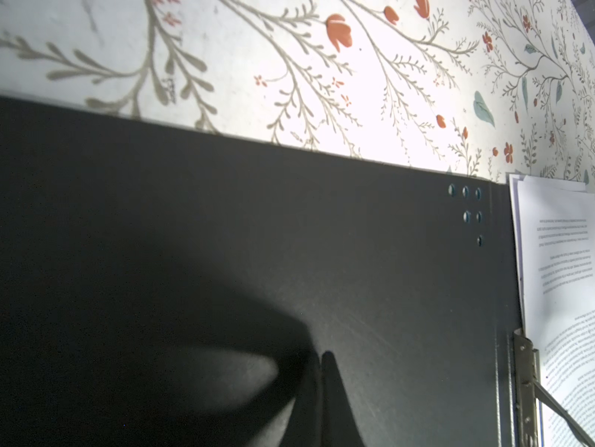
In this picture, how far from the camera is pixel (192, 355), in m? Approx. 0.080 metres
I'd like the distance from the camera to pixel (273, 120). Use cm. Approx. 9.7 centimetres
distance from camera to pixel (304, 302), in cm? Approx. 9.8 centimetres
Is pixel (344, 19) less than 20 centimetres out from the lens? Yes
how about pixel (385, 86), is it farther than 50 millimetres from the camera Yes
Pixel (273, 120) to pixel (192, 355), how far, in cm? Approx. 8.0 centimetres
